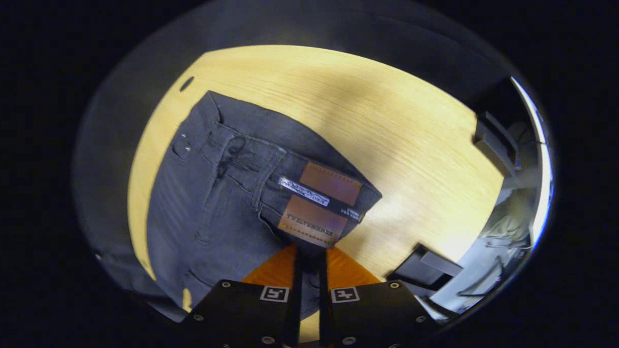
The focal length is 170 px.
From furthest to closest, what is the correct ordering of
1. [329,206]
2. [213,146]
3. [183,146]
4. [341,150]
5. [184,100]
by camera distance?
[184,100]
[183,146]
[213,146]
[341,150]
[329,206]

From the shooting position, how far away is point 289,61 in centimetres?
16.7

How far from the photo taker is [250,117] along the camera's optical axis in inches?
6.39

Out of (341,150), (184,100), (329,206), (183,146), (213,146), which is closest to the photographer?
(329,206)

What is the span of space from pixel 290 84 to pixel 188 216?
22.9cm

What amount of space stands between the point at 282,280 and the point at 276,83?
0.217 metres

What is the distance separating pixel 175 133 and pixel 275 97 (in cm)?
20.8

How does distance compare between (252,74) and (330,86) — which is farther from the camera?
(252,74)

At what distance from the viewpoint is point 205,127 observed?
179 millimetres

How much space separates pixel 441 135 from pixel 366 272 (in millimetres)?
151

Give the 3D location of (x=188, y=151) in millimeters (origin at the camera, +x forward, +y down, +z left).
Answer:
(182, -37, 172)

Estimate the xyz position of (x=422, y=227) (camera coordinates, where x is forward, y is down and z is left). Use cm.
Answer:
(11.0, 5.3, -10.0)

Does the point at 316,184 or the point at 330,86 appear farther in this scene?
the point at 330,86

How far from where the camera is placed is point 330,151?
0.447 feet

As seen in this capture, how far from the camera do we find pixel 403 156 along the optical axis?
0.404 feet

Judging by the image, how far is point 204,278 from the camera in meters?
0.140

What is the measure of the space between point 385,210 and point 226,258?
6.82 inches

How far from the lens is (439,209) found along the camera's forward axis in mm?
108

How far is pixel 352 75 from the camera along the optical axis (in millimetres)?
143

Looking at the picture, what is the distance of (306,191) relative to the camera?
11.7 centimetres

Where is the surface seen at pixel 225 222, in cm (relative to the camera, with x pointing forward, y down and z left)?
(14.4, 5.7, 8.7)

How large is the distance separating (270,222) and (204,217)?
3.63 inches

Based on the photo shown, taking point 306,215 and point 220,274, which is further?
point 220,274
